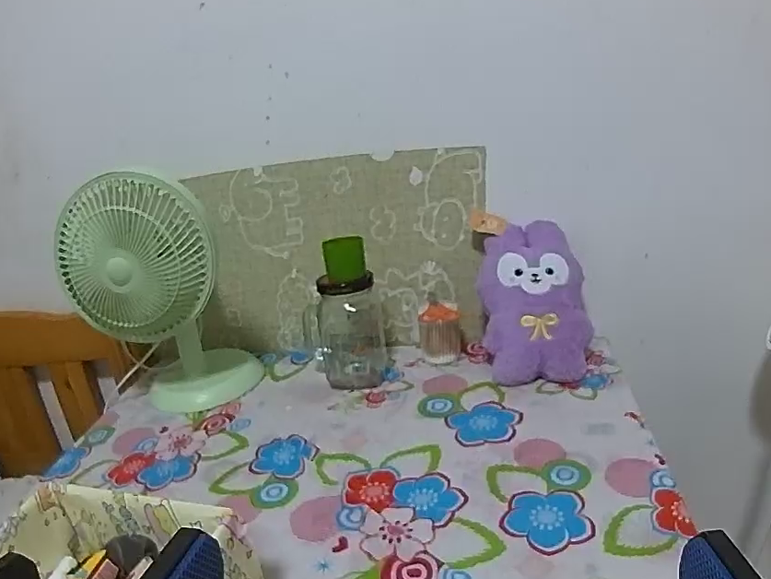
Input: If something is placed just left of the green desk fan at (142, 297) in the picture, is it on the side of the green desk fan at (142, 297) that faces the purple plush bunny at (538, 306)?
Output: no
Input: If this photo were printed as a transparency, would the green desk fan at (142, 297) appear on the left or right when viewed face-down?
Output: right
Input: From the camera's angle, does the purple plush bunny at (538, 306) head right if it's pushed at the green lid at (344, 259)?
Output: no
